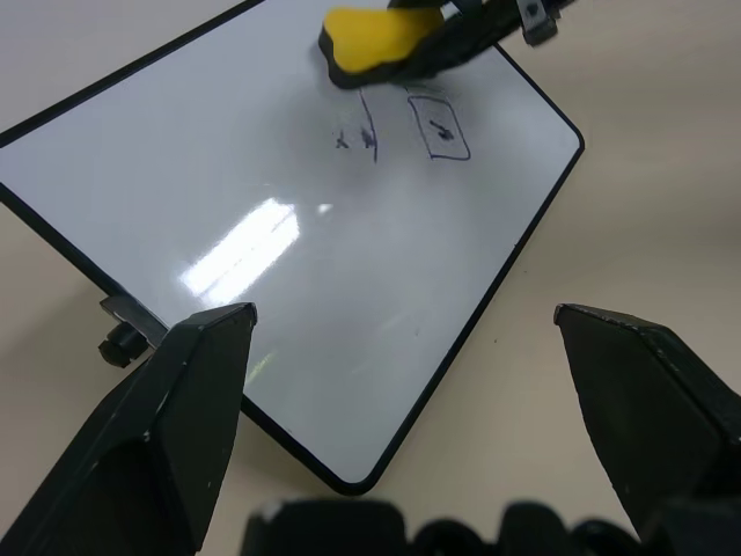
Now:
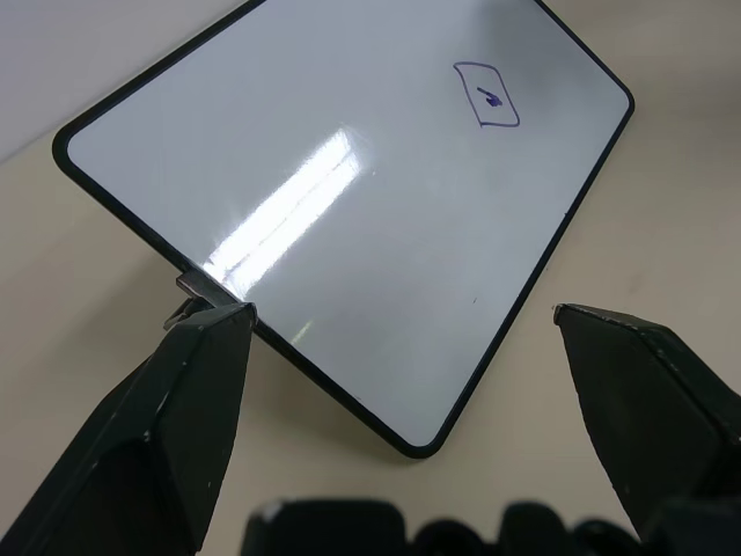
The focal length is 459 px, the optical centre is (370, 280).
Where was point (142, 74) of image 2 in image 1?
[82, 93]
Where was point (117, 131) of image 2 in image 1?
[49, 149]
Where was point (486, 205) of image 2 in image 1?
[434, 237]
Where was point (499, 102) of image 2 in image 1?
[451, 136]
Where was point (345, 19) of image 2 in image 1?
[299, 49]
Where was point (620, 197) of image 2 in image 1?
[567, 233]
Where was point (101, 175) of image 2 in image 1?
[27, 193]
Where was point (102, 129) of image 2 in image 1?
[32, 146]
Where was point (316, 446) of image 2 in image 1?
[249, 481]
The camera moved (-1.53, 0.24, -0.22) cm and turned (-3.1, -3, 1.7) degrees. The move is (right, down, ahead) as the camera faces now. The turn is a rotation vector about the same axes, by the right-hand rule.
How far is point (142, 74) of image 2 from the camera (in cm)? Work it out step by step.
Same point in image 1: (82, 93)
Lens distortion: small
Without the rotation = (82, 93) rotated by (3.1, 3, -1.7) degrees = (103, 78)
Disparity in x = 103 − 142 = -39 px
Pixels from centre = 103 − 370 = -267 px
Depth = (focal length × move right − pixels from centre × move ahead) ÷ disparity = (459 × (-1.53) − (-267) × (-0.22)) ÷ (-39) = (-702.27 − 58.74) ÷ (-39) = -761.01 ÷ (-39) = 19.5 cm
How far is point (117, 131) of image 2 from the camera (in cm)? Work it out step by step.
Same point in image 1: (49, 149)
Lens distortion: small
Without the rotation = (49, 149) rotated by (3.1, 3, -1.7) degrees = (75, 136)
Disparity in x = 75 − 117 = -42 px
Pixels from centre = 75 − 370 = -295 px
Depth = (focal length × move right − pixels from centre × move ahead) ÷ disparity = (459 × (-1.53) − (-295) × (-0.22)) ÷ (-42) = (-702.27 − 64.9) ÷ (-42) = -767.17 ÷ (-42) = 18.3 cm
